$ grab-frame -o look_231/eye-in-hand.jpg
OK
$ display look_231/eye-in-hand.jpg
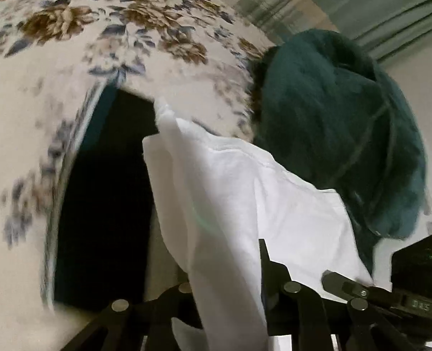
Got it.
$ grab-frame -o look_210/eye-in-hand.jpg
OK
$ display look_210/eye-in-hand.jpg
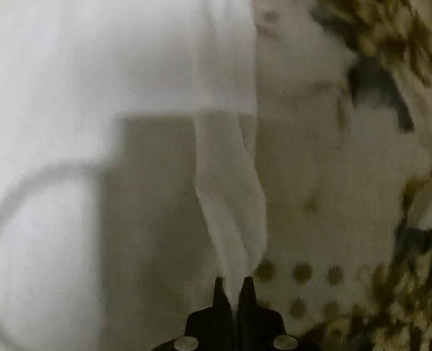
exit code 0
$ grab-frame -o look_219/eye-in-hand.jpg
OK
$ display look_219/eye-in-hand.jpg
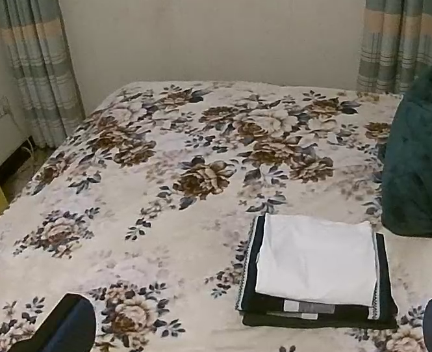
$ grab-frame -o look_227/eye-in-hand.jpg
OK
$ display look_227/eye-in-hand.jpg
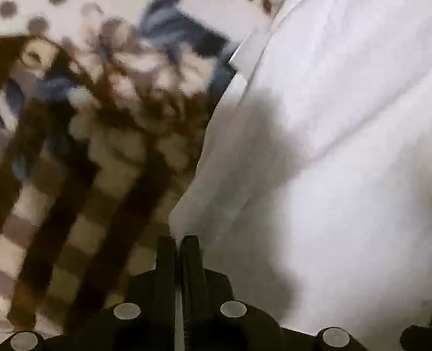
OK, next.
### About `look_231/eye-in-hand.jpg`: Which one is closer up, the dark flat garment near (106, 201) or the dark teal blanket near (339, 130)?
dark flat garment

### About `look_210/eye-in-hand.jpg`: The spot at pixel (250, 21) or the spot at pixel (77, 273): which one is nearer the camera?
spot at pixel (77, 273)

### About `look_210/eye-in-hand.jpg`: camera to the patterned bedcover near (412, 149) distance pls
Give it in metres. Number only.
0.155

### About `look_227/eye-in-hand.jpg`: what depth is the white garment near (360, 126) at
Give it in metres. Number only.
0.191

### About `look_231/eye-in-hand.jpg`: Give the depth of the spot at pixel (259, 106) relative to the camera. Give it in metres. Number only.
0.530

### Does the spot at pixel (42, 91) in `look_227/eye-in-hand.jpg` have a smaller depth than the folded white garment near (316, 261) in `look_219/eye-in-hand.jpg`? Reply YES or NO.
YES

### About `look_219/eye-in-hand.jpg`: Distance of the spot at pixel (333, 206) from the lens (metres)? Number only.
0.989

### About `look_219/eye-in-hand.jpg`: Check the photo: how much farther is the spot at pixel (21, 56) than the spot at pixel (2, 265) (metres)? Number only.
0.954

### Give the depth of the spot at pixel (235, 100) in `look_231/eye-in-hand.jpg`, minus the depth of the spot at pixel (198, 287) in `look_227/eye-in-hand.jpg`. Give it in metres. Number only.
0.392

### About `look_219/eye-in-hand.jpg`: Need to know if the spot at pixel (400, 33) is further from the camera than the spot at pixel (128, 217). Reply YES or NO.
YES

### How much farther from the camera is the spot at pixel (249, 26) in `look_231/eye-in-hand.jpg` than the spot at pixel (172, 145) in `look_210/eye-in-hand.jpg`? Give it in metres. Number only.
0.643

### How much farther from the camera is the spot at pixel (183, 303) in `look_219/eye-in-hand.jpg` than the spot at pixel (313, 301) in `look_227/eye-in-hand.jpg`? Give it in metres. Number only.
0.623

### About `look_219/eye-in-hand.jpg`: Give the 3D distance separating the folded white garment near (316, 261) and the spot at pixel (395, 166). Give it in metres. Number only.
0.364

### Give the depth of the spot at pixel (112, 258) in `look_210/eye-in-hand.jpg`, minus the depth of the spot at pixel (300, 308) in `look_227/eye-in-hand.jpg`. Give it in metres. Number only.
-0.068

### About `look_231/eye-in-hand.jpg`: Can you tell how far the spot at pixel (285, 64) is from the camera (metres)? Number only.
0.474

